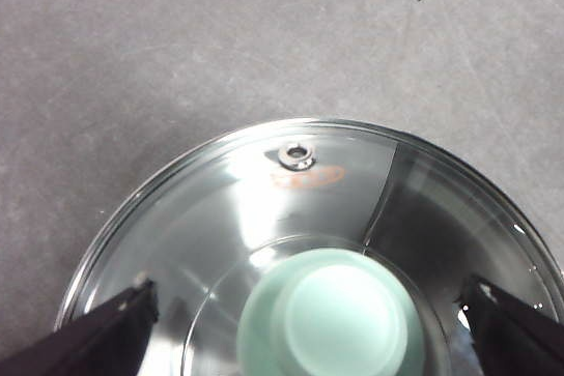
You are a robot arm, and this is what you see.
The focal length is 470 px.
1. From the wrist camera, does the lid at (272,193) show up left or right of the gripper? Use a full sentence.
Relative to the gripper, the lid at (272,193) is on the left.
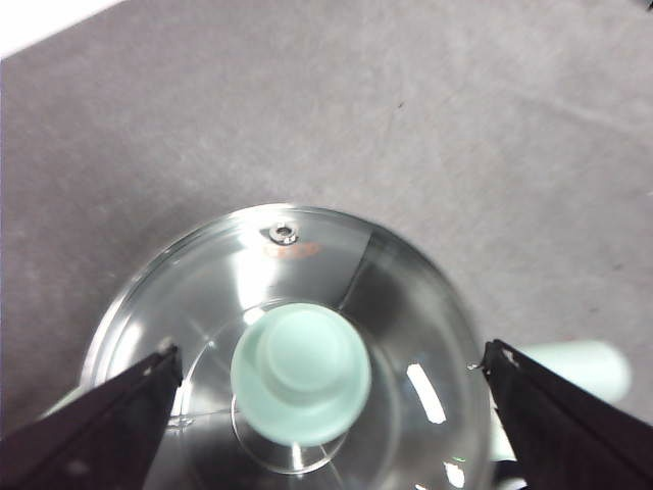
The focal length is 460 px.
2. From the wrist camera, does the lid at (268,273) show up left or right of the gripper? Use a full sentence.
Relative to the gripper, the lid at (268,273) is on the left.
